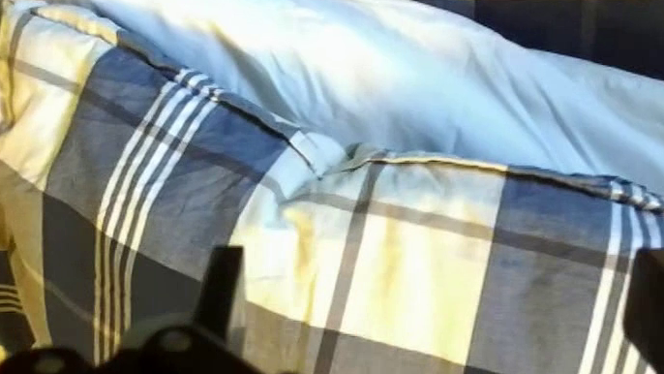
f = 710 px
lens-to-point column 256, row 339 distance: 424 mm
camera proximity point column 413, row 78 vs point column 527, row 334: point column 527, row 334
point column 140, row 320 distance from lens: 458 mm
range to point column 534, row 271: 395 mm
